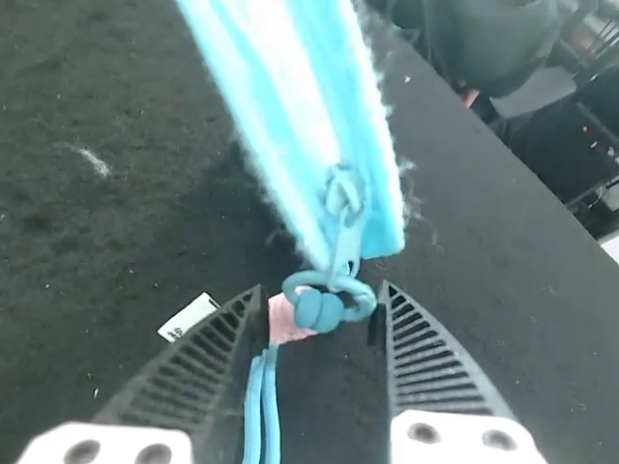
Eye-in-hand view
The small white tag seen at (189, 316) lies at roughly 21.7 cm from the camera.
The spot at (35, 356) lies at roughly 18.5 cm from the camera.
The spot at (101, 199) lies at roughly 22.9 cm from the camera.
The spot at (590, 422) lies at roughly 28.1 cm from the camera.
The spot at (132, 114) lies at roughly 26.2 cm from the camera.
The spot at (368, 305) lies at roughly 12.5 cm from the camera.
